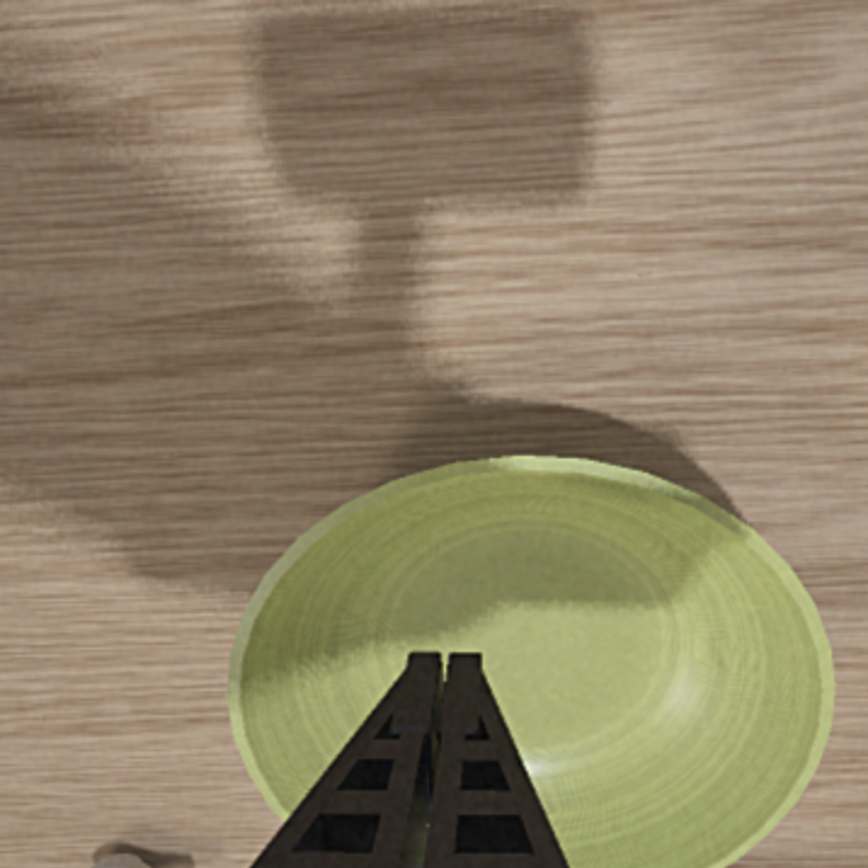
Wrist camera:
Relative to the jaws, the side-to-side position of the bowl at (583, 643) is 3.4cm right.
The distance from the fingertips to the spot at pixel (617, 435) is 8.0cm.
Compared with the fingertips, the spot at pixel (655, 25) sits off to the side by 4.2cm right.
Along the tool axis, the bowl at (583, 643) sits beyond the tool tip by 6.0cm.
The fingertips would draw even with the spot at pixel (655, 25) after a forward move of 5.9cm.
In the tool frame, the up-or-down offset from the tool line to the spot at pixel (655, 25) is 12.1cm up.
